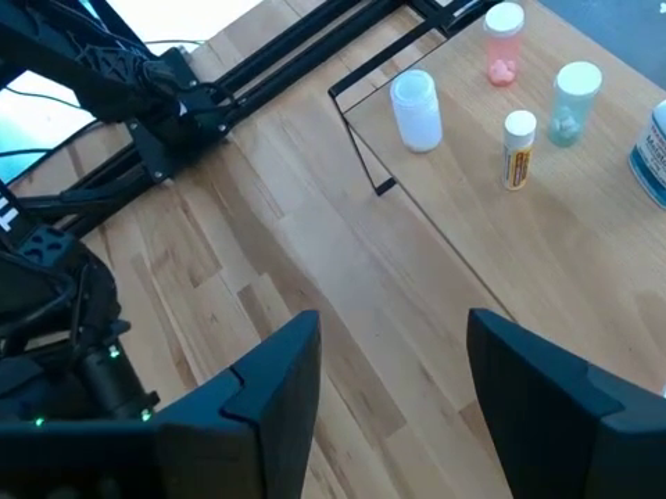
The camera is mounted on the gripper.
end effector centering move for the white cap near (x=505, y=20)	9.2 cm to the right, then 9.7 cm up
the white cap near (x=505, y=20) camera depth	31.6 cm
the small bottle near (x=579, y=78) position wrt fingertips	13.0 cm to the right, then 5.8 cm up, then 21.2 cm forward
